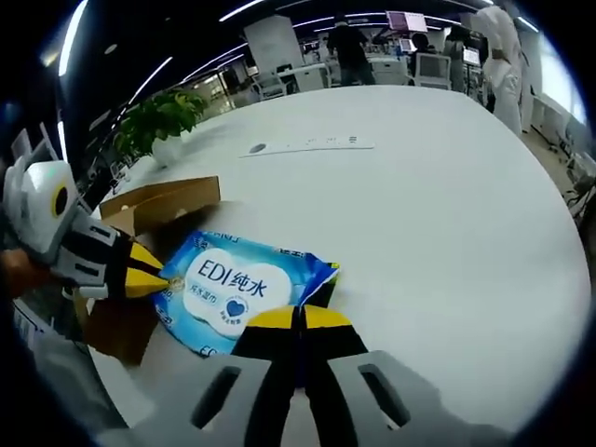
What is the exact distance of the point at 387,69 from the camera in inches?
71.10

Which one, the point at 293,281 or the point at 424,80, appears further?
the point at 424,80

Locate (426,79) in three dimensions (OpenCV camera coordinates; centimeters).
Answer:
(140.2, -153.9, 137.8)

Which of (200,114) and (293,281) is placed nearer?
(293,281)

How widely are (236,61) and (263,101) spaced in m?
5.411

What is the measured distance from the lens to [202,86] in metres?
4.544

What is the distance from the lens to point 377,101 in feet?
1.569

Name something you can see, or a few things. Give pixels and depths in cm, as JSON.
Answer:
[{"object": "box", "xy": [158, 209], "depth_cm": 18.7}]

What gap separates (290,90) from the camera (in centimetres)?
275.8

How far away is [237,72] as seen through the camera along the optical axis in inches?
172.80

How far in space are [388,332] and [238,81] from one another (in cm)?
640.6

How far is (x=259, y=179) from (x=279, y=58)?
18.090 feet

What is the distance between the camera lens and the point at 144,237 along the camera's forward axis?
0.322 m

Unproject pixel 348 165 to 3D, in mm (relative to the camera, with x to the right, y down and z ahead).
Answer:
(77, -84, 287)

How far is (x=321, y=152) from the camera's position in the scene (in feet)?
1.098

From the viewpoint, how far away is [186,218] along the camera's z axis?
314mm

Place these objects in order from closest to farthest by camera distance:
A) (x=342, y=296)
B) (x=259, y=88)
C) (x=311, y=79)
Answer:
(x=342, y=296) < (x=311, y=79) < (x=259, y=88)

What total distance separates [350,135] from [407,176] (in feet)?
0.546
